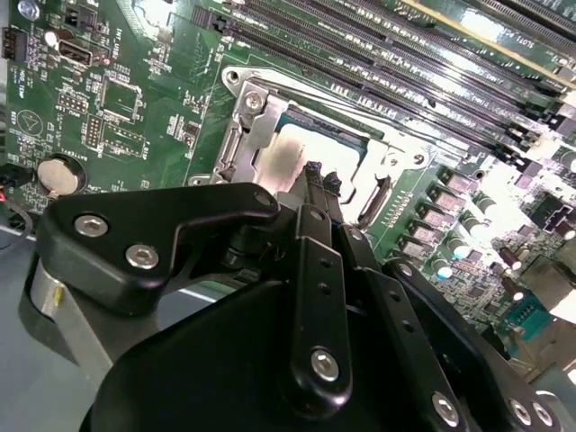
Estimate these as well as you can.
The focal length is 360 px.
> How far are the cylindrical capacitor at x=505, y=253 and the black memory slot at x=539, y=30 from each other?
4.3 inches
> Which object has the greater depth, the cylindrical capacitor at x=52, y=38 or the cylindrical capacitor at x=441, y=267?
the cylindrical capacitor at x=441, y=267
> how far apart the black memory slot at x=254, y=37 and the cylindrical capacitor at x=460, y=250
5.6 inches
